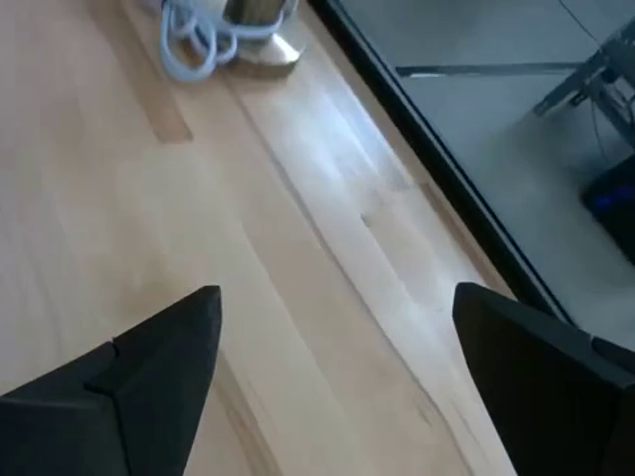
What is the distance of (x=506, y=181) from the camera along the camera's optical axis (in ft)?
6.808

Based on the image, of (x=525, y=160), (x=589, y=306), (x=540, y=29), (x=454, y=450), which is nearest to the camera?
(x=454, y=450)

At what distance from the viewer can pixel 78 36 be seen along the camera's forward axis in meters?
0.267

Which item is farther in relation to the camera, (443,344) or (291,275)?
(443,344)

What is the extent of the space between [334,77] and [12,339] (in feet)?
0.991

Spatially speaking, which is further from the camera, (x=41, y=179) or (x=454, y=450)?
(x=454, y=450)

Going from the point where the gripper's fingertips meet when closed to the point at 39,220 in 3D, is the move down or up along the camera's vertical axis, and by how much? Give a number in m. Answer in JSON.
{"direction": "up", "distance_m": 0.026}

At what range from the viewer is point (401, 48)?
7.378 ft

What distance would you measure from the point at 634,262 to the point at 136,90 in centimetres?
259.5

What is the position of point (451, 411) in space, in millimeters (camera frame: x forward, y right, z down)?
(257, 80, 103)

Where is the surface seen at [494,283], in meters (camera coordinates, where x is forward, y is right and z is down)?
(0.334, 0.136, 0.035)

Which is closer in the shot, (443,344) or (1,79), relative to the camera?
(1,79)

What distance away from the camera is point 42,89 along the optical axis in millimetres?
237

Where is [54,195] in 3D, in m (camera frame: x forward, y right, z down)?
(0.212, -0.131, -0.022)

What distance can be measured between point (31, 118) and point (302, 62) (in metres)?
0.213

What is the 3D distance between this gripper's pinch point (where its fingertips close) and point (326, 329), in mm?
140

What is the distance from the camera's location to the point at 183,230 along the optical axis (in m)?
0.235

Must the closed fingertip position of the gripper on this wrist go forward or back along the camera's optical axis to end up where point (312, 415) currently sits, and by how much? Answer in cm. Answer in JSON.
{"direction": "forward", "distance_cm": 10.8}

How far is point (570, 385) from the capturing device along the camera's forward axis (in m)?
0.068

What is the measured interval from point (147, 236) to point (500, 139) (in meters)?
2.347

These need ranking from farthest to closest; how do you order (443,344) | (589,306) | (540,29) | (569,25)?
(569,25), (540,29), (589,306), (443,344)

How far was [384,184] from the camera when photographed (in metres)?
0.332

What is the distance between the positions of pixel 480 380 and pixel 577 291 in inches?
84.02

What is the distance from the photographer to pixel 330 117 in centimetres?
34.2

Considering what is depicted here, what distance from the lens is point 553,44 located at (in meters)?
3.338

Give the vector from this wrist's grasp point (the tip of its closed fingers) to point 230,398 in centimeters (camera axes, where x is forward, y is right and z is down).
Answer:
(9.4, -4.9, 5.8)

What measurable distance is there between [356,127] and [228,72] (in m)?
0.109
